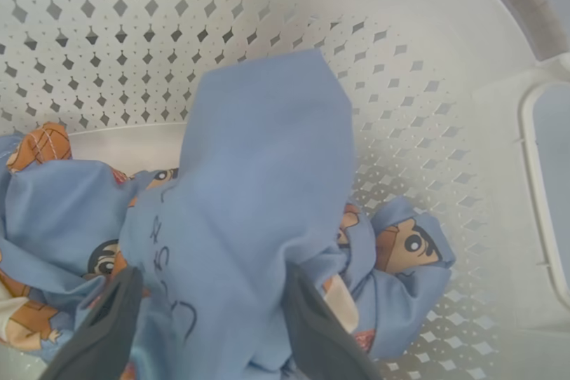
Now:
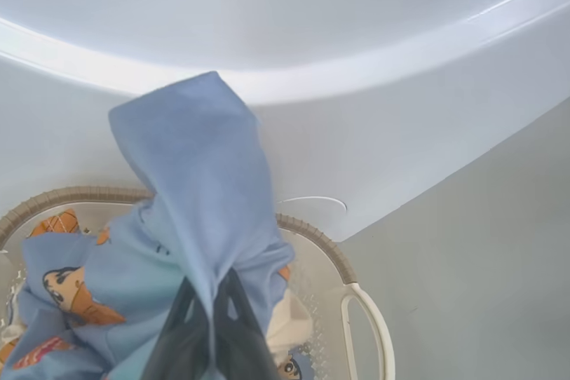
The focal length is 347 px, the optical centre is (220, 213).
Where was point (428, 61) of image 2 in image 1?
out of view
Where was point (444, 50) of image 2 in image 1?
out of view
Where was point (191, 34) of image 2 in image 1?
out of view
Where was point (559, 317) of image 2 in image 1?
out of view
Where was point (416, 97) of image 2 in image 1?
out of view
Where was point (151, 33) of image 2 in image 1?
out of view
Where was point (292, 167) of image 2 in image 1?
out of view
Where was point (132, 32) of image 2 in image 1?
out of view
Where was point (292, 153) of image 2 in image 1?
out of view
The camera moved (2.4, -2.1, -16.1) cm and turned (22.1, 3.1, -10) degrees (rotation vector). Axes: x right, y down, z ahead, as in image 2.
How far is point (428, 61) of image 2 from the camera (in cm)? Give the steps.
Match in image 1: out of view, so can't triangulate
Depth by eye ≈ 19.9 cm
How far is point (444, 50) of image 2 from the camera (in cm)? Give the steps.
Match in image 1: out of view, so can't triangulate
Depth by eye ≈ 19.4 cm
